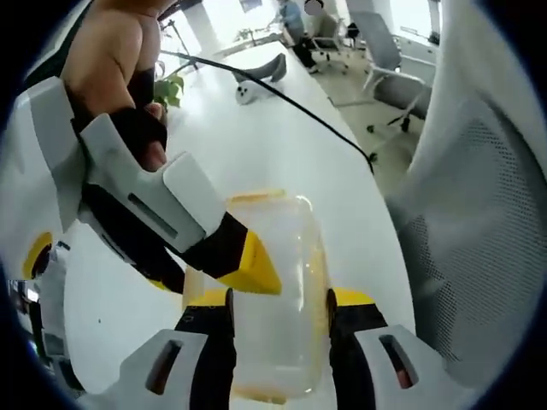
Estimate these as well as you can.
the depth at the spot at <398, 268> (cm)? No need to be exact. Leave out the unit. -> 16
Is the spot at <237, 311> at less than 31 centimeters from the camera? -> yep
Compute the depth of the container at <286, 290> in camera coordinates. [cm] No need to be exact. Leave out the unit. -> 18
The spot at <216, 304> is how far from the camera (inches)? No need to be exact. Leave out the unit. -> 3
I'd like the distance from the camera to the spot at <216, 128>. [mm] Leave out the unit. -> 397
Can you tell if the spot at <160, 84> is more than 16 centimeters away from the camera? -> yep
